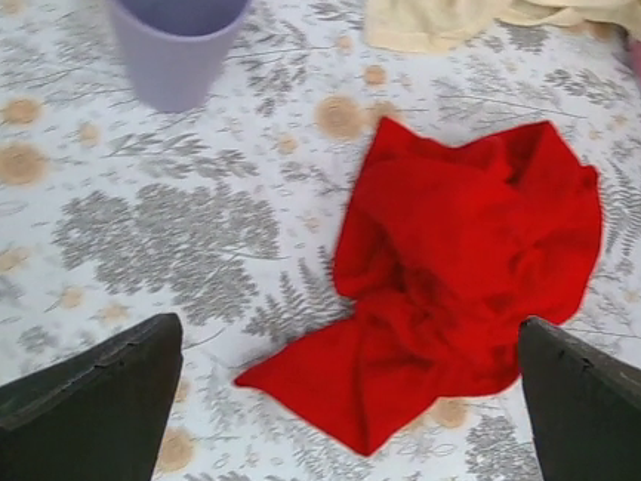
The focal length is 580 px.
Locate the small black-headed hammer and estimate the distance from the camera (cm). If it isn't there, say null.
null
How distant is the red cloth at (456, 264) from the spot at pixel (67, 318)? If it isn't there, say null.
26.3 centimeters
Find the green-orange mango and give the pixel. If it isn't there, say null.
null
